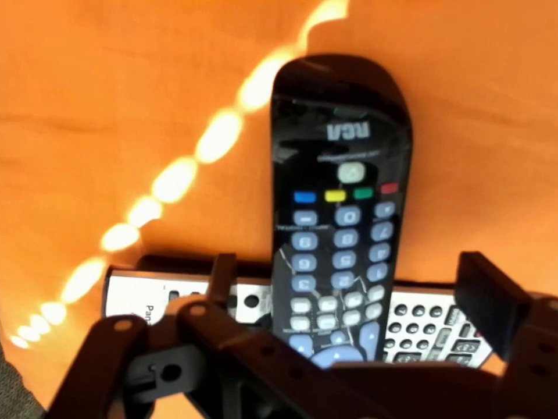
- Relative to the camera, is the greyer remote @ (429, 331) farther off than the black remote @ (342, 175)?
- yep
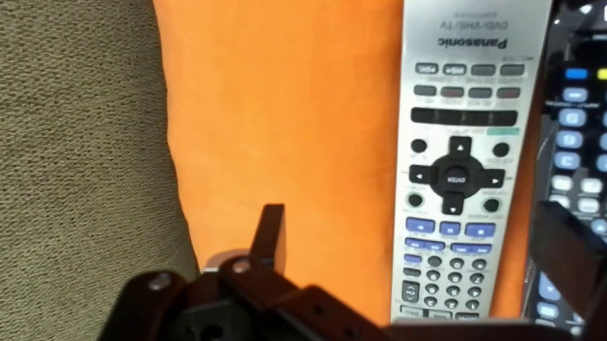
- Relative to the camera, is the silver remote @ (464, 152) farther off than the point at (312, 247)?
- nope
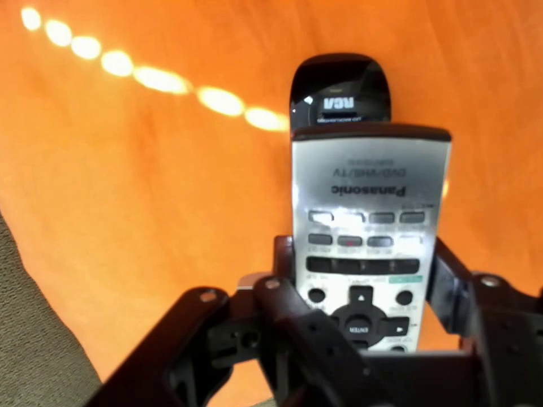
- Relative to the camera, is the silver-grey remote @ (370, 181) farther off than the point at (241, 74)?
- nope
